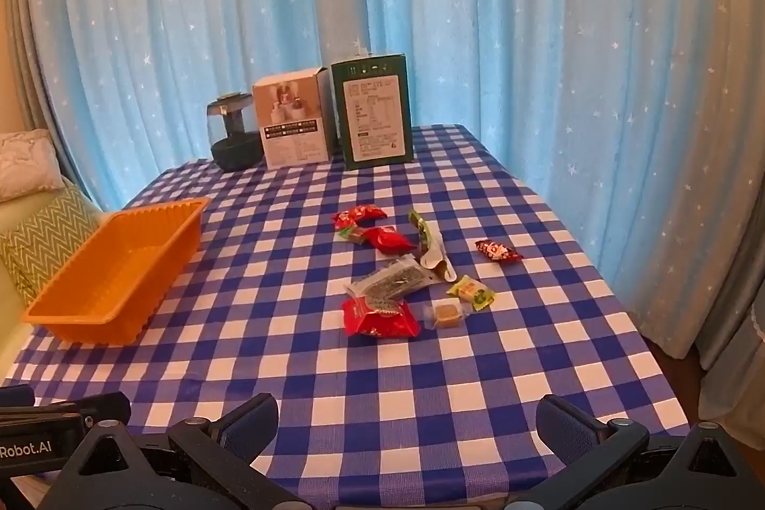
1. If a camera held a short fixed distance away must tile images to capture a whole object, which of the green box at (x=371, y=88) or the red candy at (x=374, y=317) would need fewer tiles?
the red candy
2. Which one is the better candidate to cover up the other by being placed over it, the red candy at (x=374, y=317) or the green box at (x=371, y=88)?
the green box
